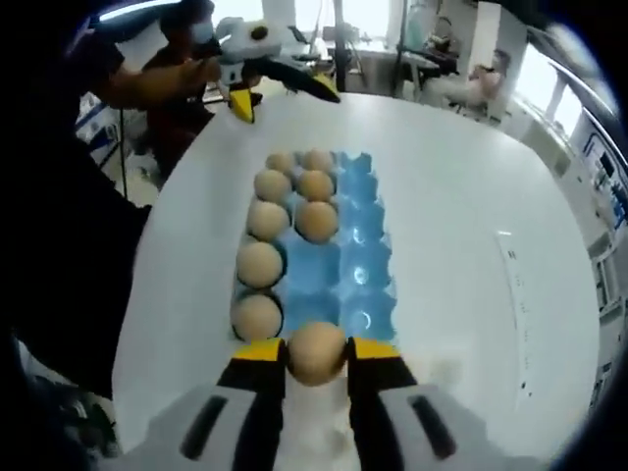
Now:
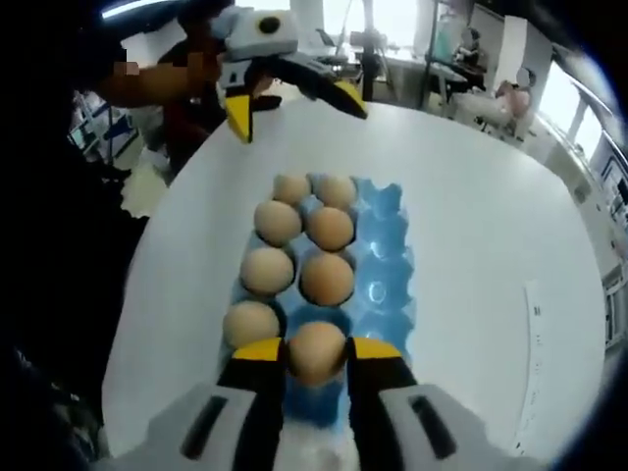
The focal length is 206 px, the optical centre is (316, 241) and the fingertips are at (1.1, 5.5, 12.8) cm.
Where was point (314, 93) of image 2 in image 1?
[296, 86]
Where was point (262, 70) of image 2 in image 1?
[253, 69]
